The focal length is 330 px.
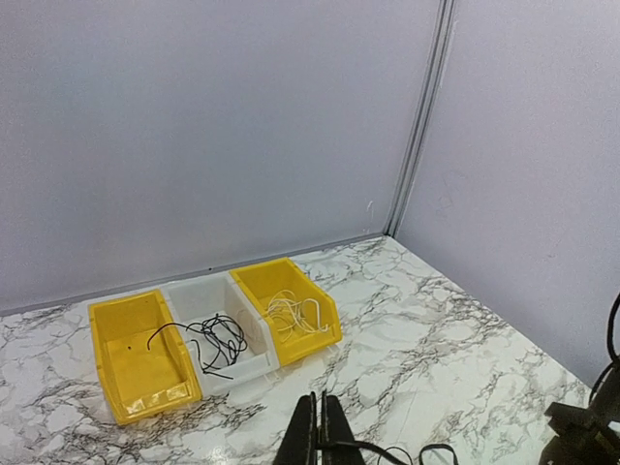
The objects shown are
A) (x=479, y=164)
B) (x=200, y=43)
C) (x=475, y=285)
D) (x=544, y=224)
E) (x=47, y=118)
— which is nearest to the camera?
(x=47, y=118)

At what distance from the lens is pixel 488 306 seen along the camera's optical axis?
0.74 metres

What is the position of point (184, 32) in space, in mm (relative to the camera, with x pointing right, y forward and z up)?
(-209, 420, 327)

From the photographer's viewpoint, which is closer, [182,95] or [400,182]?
[182,95]

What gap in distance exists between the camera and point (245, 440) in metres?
0.36

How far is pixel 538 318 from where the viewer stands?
62.9 centimetres

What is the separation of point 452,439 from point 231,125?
63.1 cm

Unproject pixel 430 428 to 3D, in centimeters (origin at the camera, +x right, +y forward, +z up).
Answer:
(16.8, 40.5, -27.8)

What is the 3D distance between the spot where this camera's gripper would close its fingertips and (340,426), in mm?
24

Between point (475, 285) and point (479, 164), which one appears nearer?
point (479, 164)

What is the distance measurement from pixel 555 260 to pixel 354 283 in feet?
1.51

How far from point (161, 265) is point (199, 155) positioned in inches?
9.23

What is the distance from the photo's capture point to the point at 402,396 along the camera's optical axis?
0.45m

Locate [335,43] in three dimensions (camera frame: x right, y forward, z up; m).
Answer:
(0.039, 0.574, 0.391)

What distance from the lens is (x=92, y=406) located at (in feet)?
1.11

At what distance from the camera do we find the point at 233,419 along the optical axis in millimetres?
382

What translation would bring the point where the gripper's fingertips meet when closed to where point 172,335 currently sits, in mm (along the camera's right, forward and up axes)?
(-191, 301, -75)

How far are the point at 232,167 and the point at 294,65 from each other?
22.9cm

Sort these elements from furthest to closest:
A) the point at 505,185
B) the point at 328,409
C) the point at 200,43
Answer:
the point at 505,185
the point at 200,43
the point at 328,409

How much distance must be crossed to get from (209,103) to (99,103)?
18.9cm

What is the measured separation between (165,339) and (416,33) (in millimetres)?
835

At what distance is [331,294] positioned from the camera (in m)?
0.65

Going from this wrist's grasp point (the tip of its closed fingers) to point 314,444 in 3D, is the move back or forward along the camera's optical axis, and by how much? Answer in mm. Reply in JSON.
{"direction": "back", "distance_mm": 18}

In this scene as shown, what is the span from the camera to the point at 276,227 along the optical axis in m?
0.73

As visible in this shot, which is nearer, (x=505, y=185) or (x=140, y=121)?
(x=140, y=121)

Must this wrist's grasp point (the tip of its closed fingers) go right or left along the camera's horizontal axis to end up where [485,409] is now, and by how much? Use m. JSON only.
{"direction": "right", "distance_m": 0.279}

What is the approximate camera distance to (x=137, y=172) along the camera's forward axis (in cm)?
49.3
